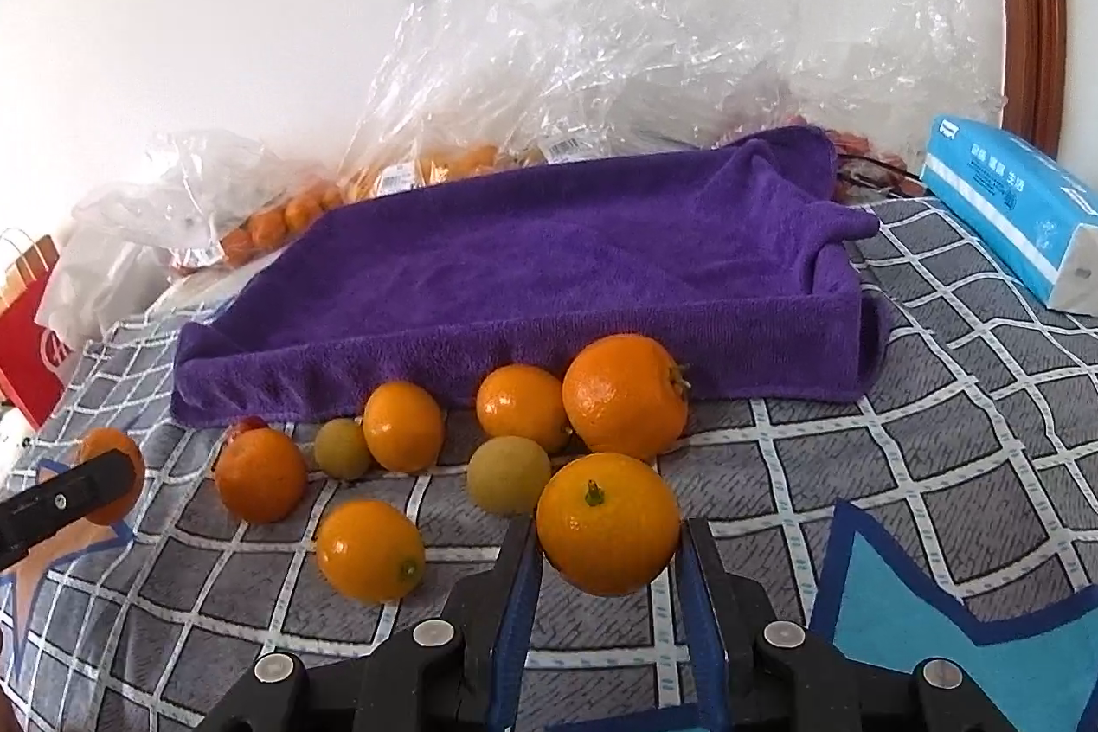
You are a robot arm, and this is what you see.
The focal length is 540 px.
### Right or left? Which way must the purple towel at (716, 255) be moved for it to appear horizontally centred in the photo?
left

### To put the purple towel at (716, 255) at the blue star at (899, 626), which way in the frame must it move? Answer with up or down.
down

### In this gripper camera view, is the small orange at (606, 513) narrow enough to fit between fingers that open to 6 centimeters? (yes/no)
Yes

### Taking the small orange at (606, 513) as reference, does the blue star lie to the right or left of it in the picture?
right

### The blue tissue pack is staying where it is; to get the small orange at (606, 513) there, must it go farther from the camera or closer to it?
farther

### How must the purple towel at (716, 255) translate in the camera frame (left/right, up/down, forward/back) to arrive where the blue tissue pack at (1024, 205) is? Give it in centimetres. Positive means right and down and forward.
[+16.7, -2.8, -6.7]

